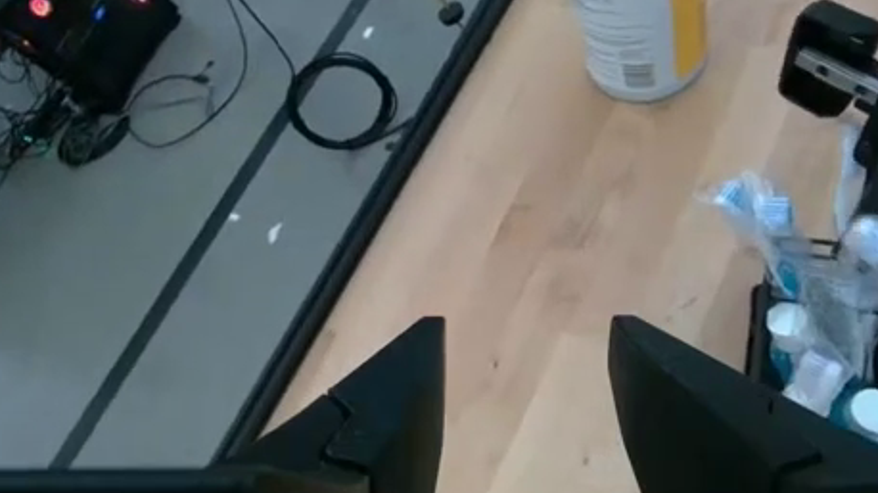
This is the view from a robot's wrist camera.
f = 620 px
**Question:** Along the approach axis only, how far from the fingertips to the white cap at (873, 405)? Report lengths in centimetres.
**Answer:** About 17cm along the axis.

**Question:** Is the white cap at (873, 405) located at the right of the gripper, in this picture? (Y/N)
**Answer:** Y

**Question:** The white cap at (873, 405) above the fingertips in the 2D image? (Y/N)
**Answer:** N.

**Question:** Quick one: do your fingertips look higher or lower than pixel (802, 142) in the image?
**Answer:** In the image, the fingertips appear lower than pixel (802, 142).

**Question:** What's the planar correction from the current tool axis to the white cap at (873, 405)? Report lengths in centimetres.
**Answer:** It's 20cm right and 14cm down.

